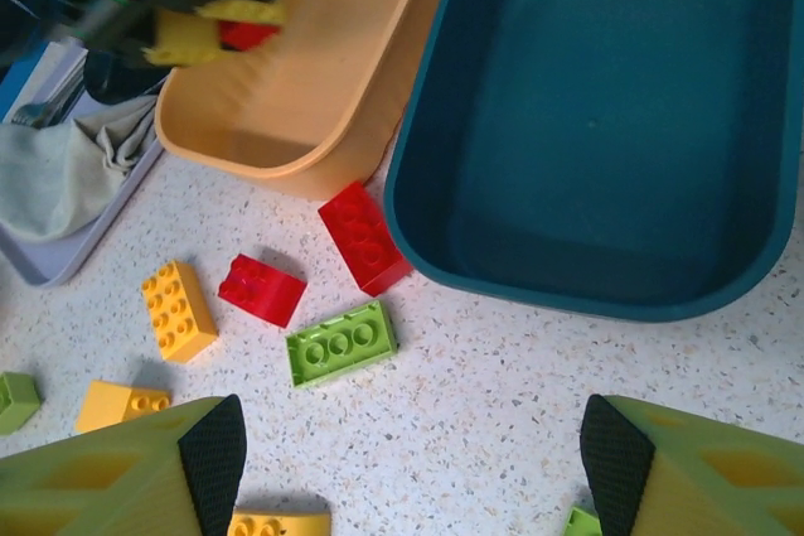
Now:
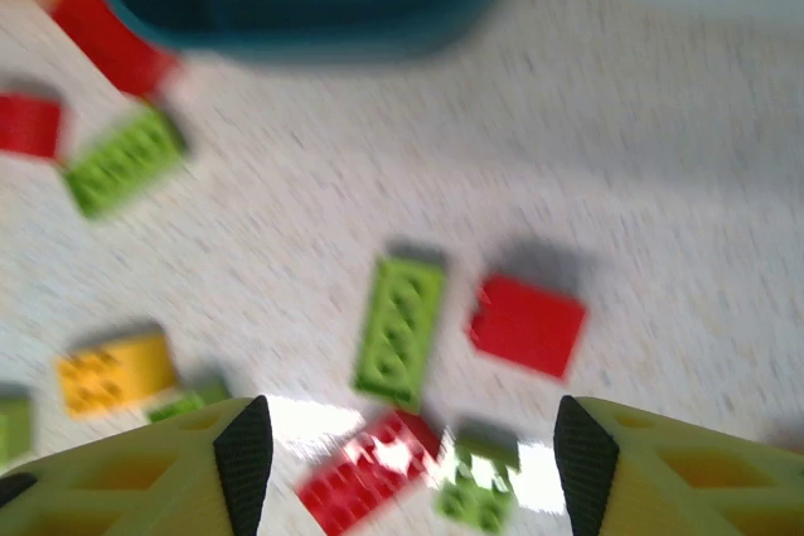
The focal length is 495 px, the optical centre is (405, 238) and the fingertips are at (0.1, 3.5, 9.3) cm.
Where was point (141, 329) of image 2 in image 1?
[308, 501]
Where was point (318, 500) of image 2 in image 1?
out of view
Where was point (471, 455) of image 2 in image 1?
out of view
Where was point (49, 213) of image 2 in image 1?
[264, 372]
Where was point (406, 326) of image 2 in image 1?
out of view
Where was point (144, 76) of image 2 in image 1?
[382, 278]
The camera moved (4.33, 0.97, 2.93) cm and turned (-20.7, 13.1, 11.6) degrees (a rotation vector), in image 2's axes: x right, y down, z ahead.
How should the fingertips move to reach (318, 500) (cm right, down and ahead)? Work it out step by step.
Same point in image 1: out of view, so can't triangulate
Depth ≈ 22.3 cm
Right of the camera = (x - centre x) * depth / focal length = (318 - 405) * 22.3 / 495 = -3.9 cm
Down from the camera = (y - centre y) * depth / focal length = (500 - 238) * 22.3 / 495 = 11.8 cm
From the fingertips = (right, down, depth) - fingertips = (-3.9, 11.8, 22.3) - (0.1, 3.5, 9.3) = (-4.0, 8.3, 13.0) cm
Between the fingers? no
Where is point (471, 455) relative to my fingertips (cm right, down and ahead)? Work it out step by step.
Same point in image 1: out of view, so can't triangulate
Depth ≈ 21.3 cm
Right of the camera = (x - centre x) * depth / focal length = (471 - 405) * 21.3 / 495 = 2.8 cm
Down from the camera = (y - centre y) * depth / focal length = (455 - 238) * 21.3 / 495 = 9.3 cm
From the fingertips = (right, down, depth) - fingertips = (2.8, 9.3, 21.3) - (0.1, 3.5, 9.3) = (2.7, 5.8, 12.0) cm
Between the fingers? no
